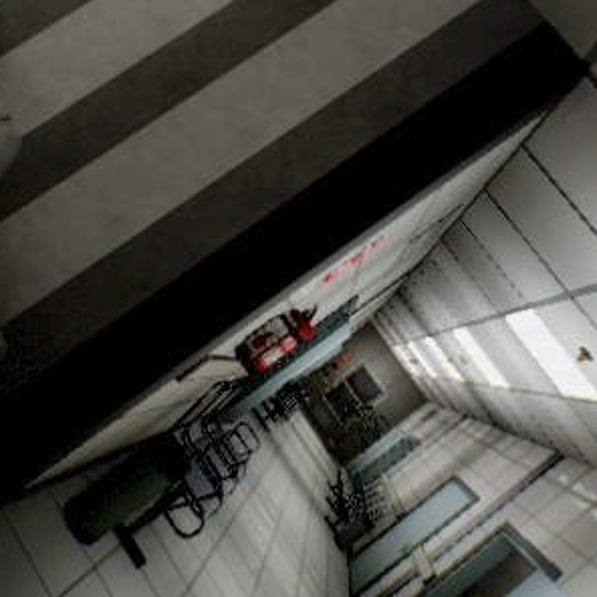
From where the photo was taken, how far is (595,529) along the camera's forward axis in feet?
20.0

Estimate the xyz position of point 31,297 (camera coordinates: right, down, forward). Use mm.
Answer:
(-1107, -24, 2766)

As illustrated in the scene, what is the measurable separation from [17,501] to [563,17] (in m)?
3.39

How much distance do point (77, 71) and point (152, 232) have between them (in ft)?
2.74

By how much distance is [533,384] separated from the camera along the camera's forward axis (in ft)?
23.8

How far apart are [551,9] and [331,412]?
18281 mm

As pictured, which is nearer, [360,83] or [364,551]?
[360,83]

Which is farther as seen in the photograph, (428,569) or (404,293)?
(404,293)

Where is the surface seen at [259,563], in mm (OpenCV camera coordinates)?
(-344, 2400, 6356)

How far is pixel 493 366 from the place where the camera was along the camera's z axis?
854 cm

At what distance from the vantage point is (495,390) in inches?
373

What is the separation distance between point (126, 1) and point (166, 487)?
253 cm

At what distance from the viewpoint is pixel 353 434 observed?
20.3 metres

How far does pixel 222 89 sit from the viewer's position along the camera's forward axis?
2805mm

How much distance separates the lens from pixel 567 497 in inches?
281

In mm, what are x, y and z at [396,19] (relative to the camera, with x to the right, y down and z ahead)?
(449, -1283, 2793)

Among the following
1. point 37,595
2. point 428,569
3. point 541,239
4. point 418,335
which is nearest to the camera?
point 37,595

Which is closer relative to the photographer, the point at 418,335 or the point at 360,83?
the point at 360,83

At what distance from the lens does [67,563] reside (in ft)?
11.2

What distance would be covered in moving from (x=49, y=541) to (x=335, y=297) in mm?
2509

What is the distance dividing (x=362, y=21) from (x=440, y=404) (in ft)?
51.3

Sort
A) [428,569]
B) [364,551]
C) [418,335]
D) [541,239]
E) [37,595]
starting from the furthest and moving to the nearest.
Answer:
1. [418,335]
2. [364,551]
3. [428,569]
4. [541,239]
5. [37,595]

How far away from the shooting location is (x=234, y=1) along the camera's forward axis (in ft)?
9.33
